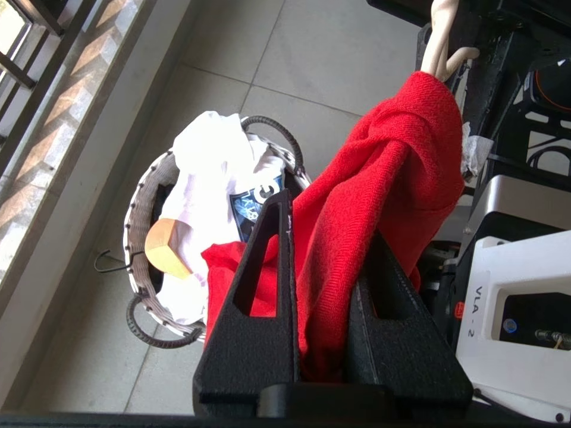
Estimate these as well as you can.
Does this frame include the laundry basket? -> Yep
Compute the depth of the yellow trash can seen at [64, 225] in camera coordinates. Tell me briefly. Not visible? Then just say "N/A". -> N/A
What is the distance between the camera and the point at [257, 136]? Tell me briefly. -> The camera is 71.3 centimeters from the point at [257, 136].
